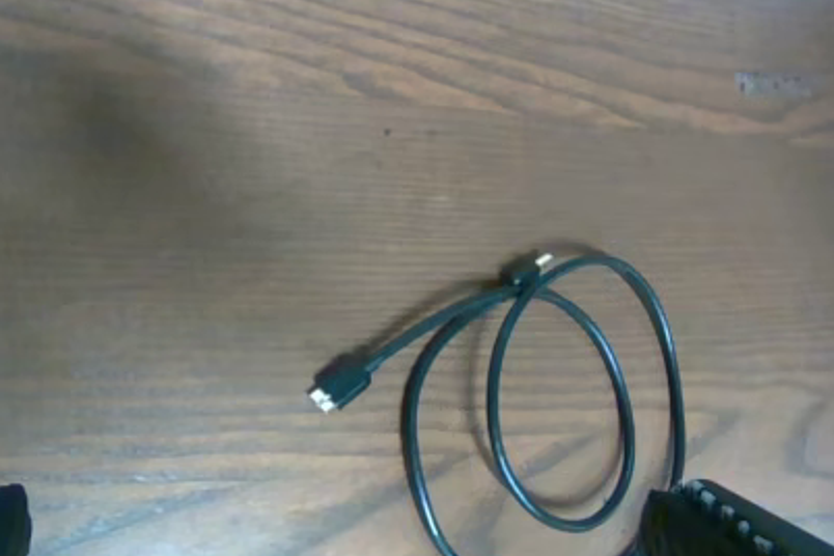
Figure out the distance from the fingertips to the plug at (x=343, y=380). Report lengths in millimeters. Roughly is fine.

200 millimetres

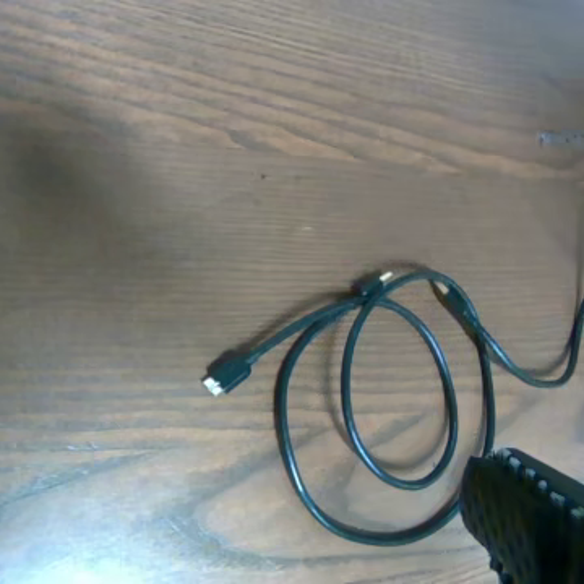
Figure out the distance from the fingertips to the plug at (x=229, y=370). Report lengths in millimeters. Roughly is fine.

200 millimetres

